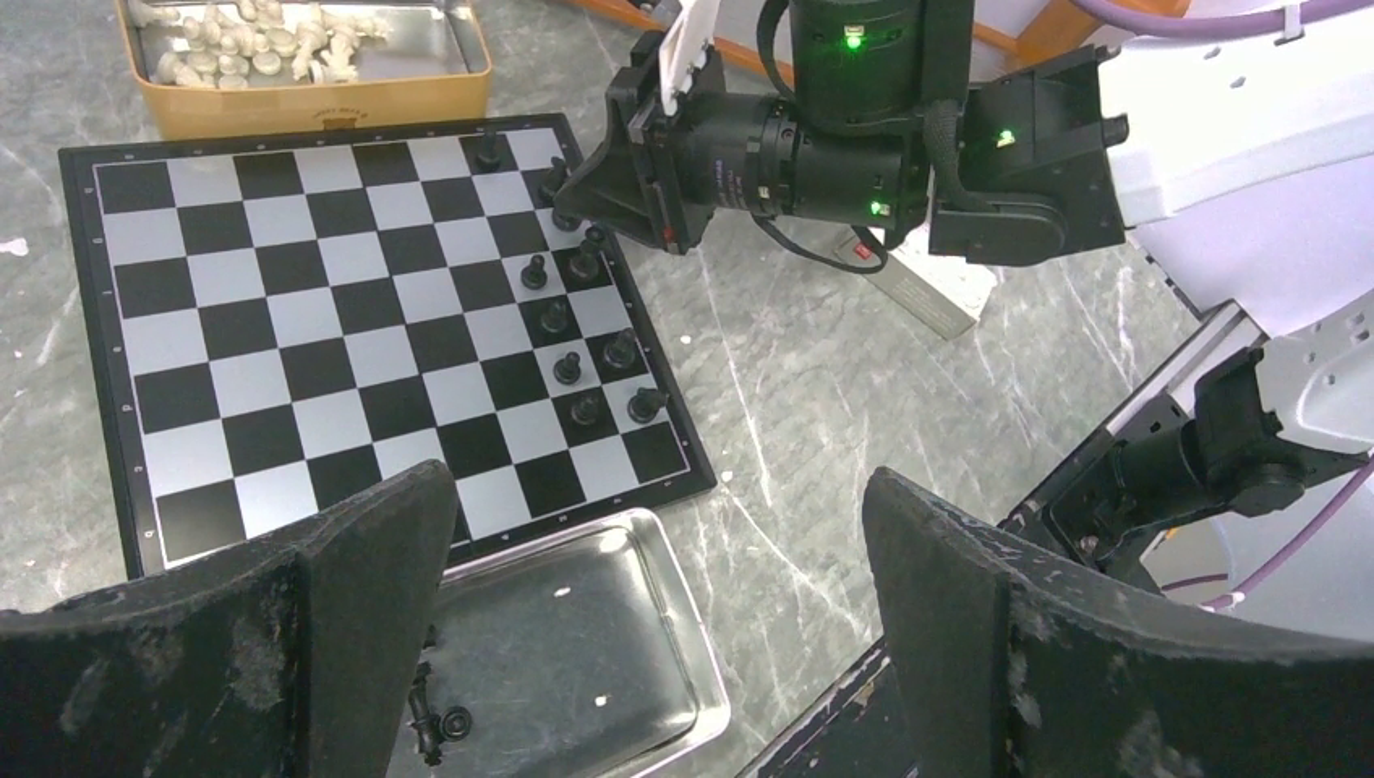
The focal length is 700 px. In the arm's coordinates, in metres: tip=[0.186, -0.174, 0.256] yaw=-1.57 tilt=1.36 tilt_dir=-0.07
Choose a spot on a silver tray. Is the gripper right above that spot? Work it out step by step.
Silver tray: pixel (574, 660)
Spot straight below the gripper: (516, 625)
Gap right in the image: about 0.031 m
Gap up in the image: about -0.015 m
Image right, in the arm's axes = (cos(yaw), sin(yaw)) = (cos(-1.57), sin(-1.57)) = (0.001, -1.000)
Image up, in the arm's axes = (-sin(yaw), cos(yaw)) = (1.000, 0.001)
Move = gap right * image right + gap up * image up = 0.031 * (0.001, -1.000) + (-0.015) * (1.000, 0.001) = (-0.015, -0.031) m
New position = tip + move = (0.186, -0.174) + (-0.015, -0.031) = (0.171, -0.205) m
Length of the move = sqrt((-0.015)^2 + (-0.031)^2) = 0.034 m
Lined up (within 0.02 m)? 0.034 >= 0.02, so no
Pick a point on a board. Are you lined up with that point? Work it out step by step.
Board: pixel (326, 352)
Spot straight below the gripper: (516, 625)
Gap right in the image: about -0.117 m
Gap up in the image: about 0.130 m
Image right, in the arm's axes = (cos(yaw), sin(yaw)) = (cos(-1.57), sin(-1.57)) = (0.001, -1.000)
Image up, in the arm's axes = (-sin(yaw), cos(yaw)) = (1.000, 0.001)
Move = gap right * image right + gap up * image up = -0.117 * (0.001, -1.000) + 0.130 * (1.000, 0.001) = (0.130, 0.117) m
New position = tip + move = (0.186, -0.174) + (0.130, 0.117) = (0.316, -0.057) m
Length of the move = sqrt(0.130^2 + 0.117^2) = 0.175 m
Lined up (within 0.02 m)? 0.175 >= 0.02, so no
